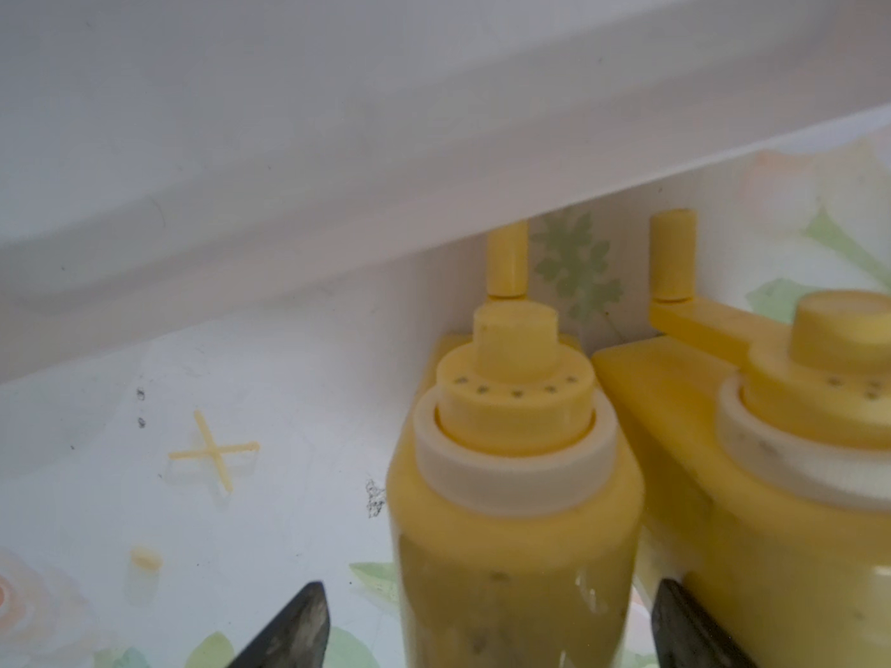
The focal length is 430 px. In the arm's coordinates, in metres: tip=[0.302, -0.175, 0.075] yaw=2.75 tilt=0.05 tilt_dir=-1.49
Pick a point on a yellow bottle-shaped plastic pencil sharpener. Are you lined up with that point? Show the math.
Yellow bottle-shaped plastic pencil sharpener: at (834, 519)
Spot straight below the gripper: (501, 444)
Gap right in the image ≈ 0.048 m
Gap up in the image ≈ 0.041 m (measured parallel to the ground, though from here the point appears below the landing spot)
Image right, in the arm's axes = (cos(yaw), sin(yaw)) = (cos(2.75), sin(2.75)) = (-0.924, 0.382)
Image up, in the arm's axes = (-sin(yaw), cos(yaw)) = (-0.382, -0.924)
Move = gap right × image right + gap up × image up = 0.048 × (-0.924, 0.382) + 0.041 × (-0.382, -0.924) = (-0.060, -0.020) m
Goal = tip + move = (0.302, -0.175) + (-0.060, -0.020) = (0.242, -0.195) m
Length of the move = √((-0.060)² + (-0.020)²) = 0.063 m
Lined up (within 0.02 m)? 0.063 ≥ 0.02, so no
